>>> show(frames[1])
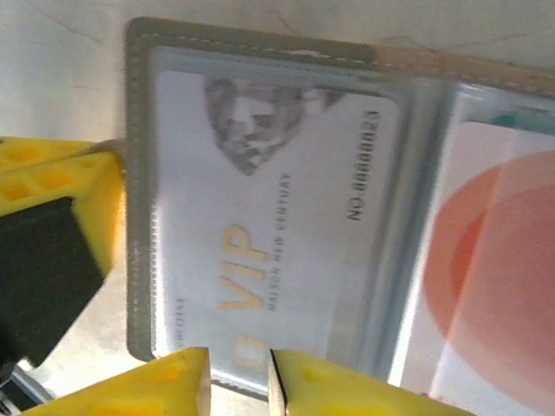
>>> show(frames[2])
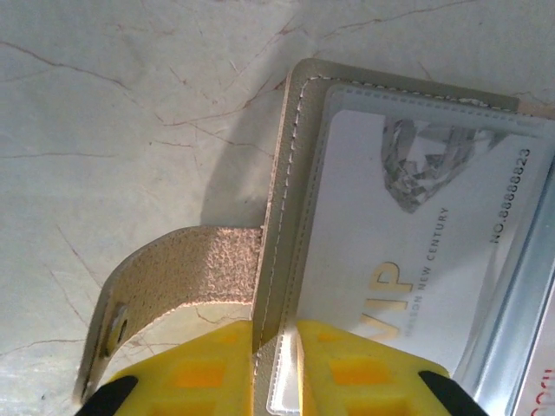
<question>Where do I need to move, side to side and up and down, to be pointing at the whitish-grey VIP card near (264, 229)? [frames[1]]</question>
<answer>right by 0.2 inches; up by 0.5 inches</answer>
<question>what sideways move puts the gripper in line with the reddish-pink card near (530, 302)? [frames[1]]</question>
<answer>right by 2.2 inches</answer>
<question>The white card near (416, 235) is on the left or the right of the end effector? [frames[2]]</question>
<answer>right</answer>
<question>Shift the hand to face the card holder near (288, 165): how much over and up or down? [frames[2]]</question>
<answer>right by 0.1 inches; up by 1.8 inches</answer>
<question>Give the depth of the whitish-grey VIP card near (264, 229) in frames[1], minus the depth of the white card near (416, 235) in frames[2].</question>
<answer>1.2 inches</answer>
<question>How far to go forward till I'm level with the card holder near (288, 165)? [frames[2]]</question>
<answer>0.4 inches</answer>
